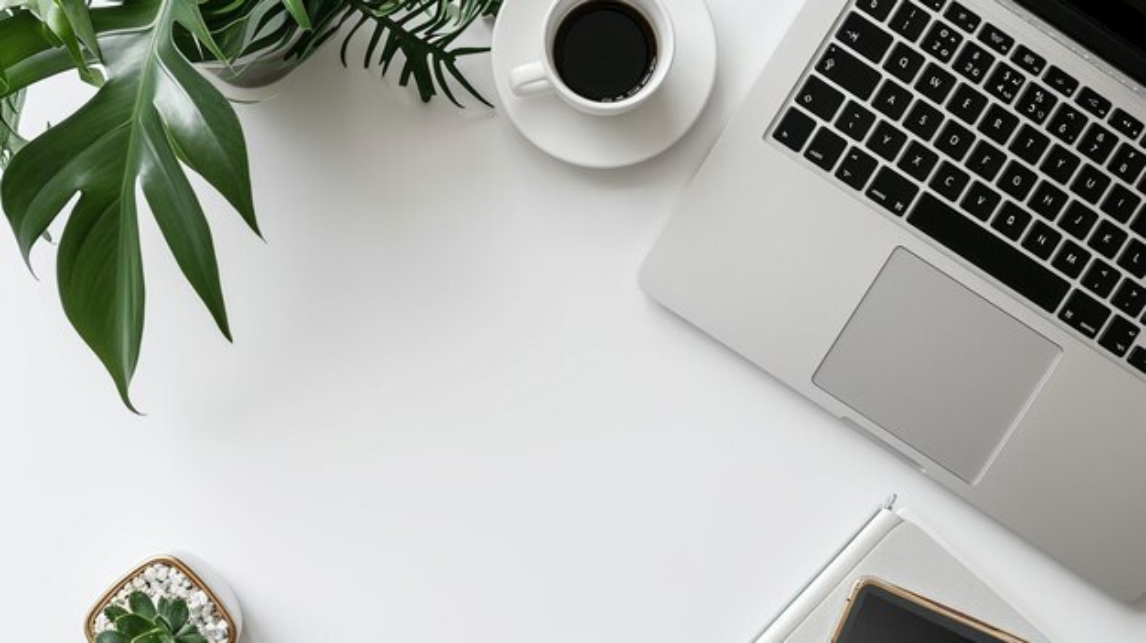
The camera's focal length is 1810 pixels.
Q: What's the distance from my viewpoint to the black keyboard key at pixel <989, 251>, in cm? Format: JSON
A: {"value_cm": 96.6}
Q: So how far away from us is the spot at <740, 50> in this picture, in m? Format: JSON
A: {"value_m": 0.999}
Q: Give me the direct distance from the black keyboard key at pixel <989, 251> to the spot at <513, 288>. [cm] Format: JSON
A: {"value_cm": 26.1}
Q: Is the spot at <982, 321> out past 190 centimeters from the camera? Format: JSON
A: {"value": false}
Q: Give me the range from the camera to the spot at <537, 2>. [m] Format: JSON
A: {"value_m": 0.981}
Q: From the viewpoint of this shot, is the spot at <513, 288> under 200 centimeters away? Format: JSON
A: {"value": true}
